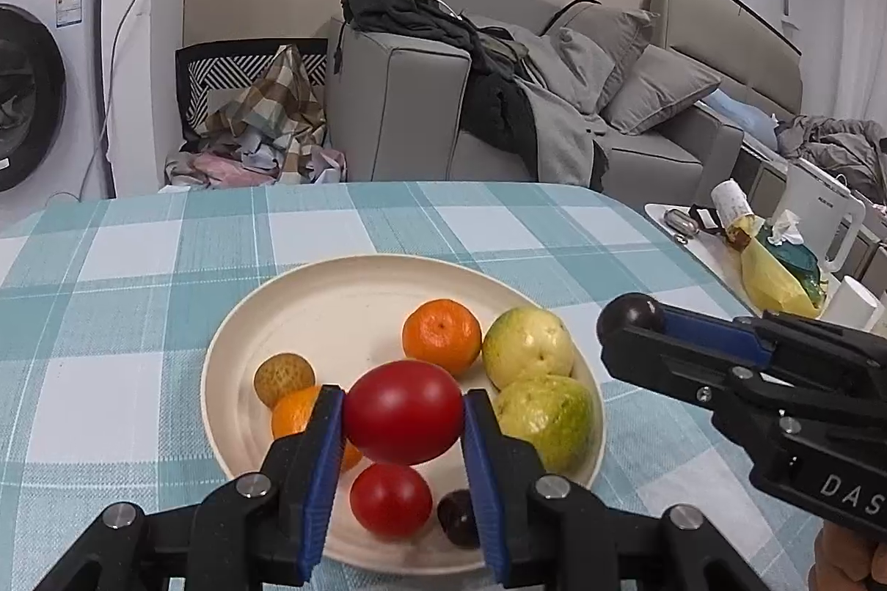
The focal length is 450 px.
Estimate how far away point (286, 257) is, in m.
0.317
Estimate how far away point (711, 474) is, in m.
0.202
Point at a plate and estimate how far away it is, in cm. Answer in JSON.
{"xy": [340, 311], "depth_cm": 26.6}
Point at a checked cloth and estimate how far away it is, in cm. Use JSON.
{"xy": [50, 401], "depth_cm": 18.2}
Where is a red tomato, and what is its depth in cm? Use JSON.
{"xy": [405, 408], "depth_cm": 10.6}
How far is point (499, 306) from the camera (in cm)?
27.6
